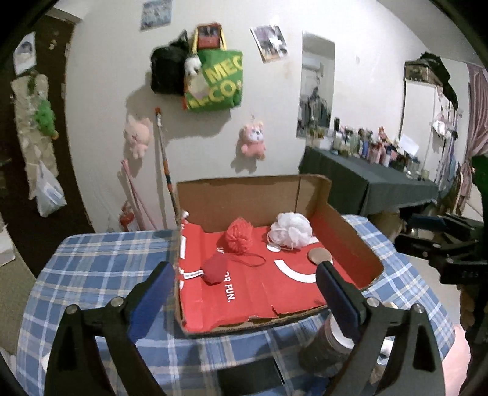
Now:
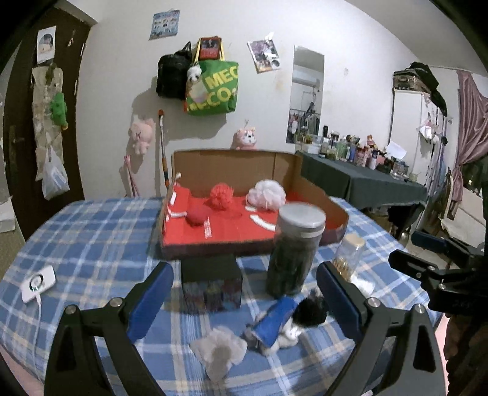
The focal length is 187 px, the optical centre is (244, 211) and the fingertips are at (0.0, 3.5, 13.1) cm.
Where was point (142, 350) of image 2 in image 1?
out of view
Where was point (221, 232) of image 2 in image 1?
[245, 290]
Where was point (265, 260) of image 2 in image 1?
[297, 329]
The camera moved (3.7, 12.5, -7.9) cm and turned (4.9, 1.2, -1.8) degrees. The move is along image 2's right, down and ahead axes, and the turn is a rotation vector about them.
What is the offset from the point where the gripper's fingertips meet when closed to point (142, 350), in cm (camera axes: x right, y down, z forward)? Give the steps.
In image 1: out of view, so can't triangulate
Depth by eye: about 14.5 cm
Right of the camera: about -11.6 cm
Down from the camera: about 15.9 cm
Offset = (right, down, depth) - fingertips = (-11.6, 15.9, 14.5) - (0.0, 3.5, 13.1) = (-11.6, 12.4, 1.4) cm
Is that point where the fingertips would close? no
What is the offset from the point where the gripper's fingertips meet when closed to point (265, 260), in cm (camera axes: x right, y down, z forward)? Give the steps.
In image 1: (297, 329)
Lens distortion: too large to triangulate
Depth by eye: about 31.4 cm
Right of the camera: about 3.5 cm
Down from the camera: about 8.5 cm
Offset = (right, down, depth) - fingertips = (3.5, 8.5, 31.4) - (0.0, 3.5, 13.1) = (3.5, 5.0, 18.3) cm
Is that point where the fingertips would close? no
